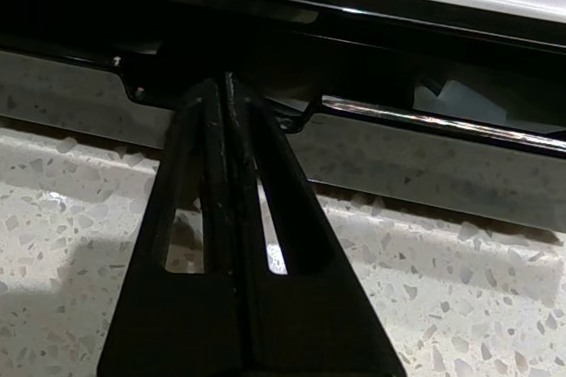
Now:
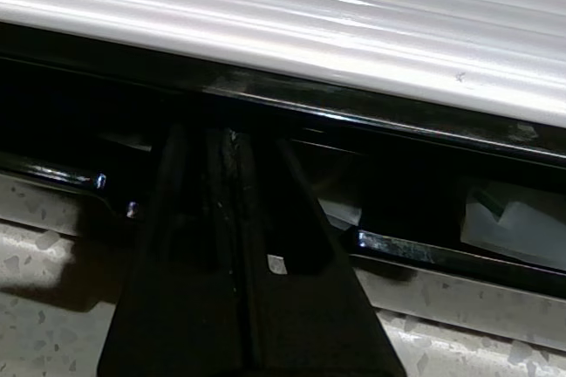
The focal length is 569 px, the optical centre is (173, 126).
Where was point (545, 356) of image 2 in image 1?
[489, 234]
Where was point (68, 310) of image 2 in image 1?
[85, 201]
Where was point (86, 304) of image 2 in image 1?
[101, 196]
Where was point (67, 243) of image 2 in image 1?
[84, 147]
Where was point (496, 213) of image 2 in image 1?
[436, 92]
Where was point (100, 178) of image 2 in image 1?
[116, 59]
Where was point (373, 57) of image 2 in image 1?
out of view
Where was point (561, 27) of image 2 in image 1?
out of view
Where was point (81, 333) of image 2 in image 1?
[97, 219]
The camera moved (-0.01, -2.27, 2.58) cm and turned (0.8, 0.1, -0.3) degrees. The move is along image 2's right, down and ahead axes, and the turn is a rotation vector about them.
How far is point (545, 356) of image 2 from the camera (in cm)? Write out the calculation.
Match in image 1: (489, 234)
Lens distortion: small
Corrected for the turn = (489, 234) rotated by (-0.8, -0.1, 0.3) degrees = (488, 244)
Disparity in y = 244 - 356 = -112 px
Pixels from centre = 244 - 126 = 118 px
Depth = (focal length * move down - pixels from centre * move ahead) / disparity = (569 * (-2.27) - 118 * 2.58) / (-112) = (-1291.63 - 304.44) / (-112) = -1596.07 / (-112) = 14.3 cm
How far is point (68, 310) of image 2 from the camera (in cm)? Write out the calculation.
Match in image 1: (85, 201)
Lens distortion: small
Corrected for the turn = (85, 201) rotated by (-0.8, -0.1, 0.3) degrees = (83, 209)
Disparity in y = 209 - 310 = -101 px
Pixels from centre = 209 - 126 = 83 px
Depth = (focal length * move down - pixels from centre * move ahead) / disparity = (569 * (-2.27) - 83 * 2.58) / (-101) = (-1291.63 - 214.14) / (-101) = -1505.77 / (-101) = 14.9 cm
